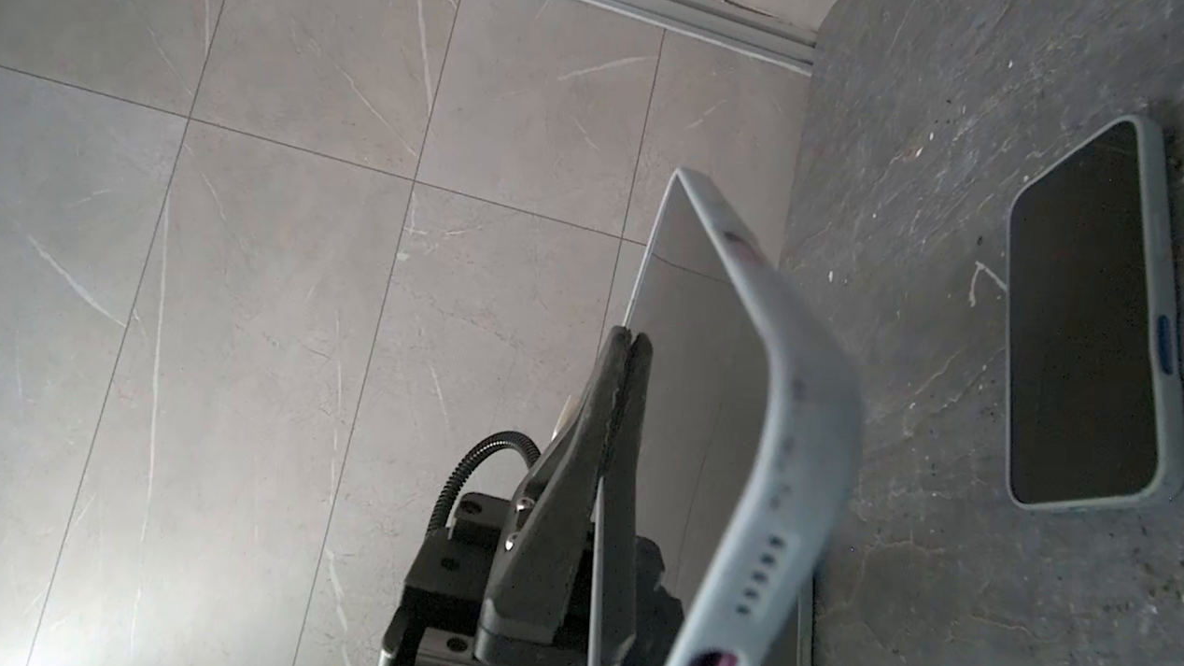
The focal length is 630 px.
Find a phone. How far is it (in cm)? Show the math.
Pixel: (1096, 402)
Edges: (1078, 148), (1099, 508)
Span in pixels = √((1099 − 1078)² + (508 − 148)²) = 361 px
Physical span ≈ 14.8 cm
Depth = focal length × physical span ÷ span in pixels = 630 × 14.8 ÷ 361 = 25.8 cm
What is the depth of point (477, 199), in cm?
74.2
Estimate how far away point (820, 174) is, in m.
0.630
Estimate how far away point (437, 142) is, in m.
0.742
